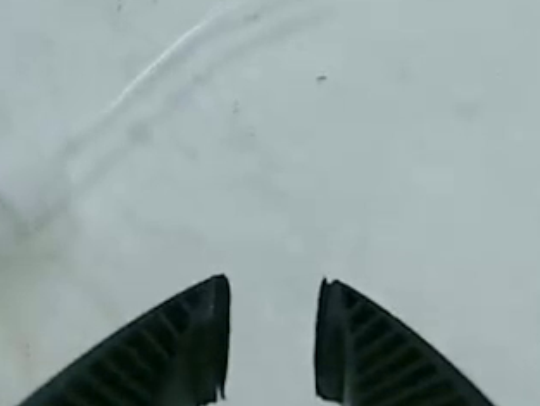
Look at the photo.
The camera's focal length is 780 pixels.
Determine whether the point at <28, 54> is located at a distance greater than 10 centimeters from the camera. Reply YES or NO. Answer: YES
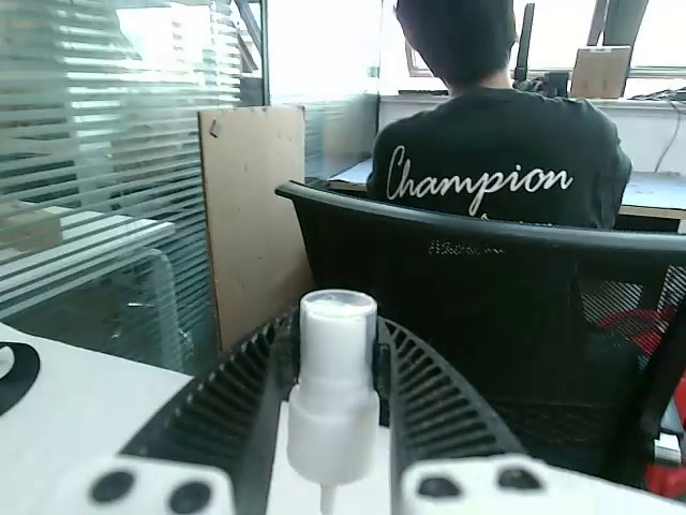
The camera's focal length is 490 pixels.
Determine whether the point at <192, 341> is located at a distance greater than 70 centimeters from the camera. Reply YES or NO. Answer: YES
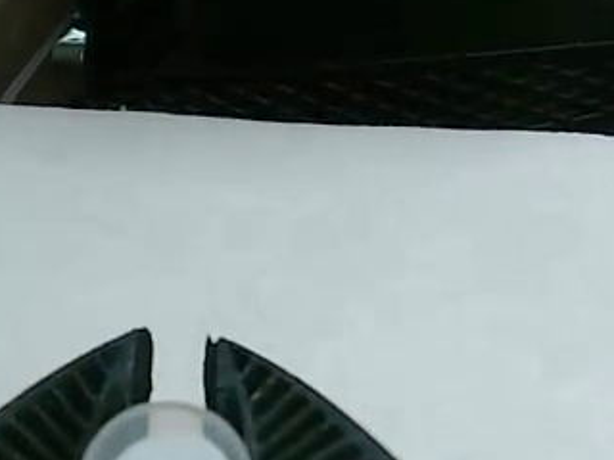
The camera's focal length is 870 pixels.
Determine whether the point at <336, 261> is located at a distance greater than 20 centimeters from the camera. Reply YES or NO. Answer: YES
